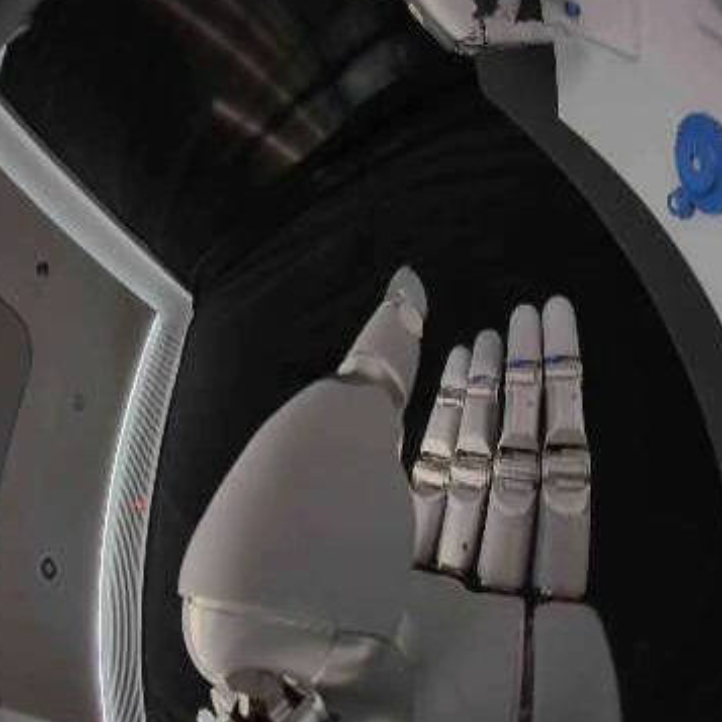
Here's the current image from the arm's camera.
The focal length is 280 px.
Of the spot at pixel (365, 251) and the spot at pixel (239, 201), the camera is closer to the spot at pixel (365, 251).
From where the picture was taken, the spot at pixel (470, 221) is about 83 centimetres away.
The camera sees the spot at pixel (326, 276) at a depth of 110 centimetres.
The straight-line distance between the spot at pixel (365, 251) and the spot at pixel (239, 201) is 93 centimetres.
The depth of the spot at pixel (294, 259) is 129 centimetres.
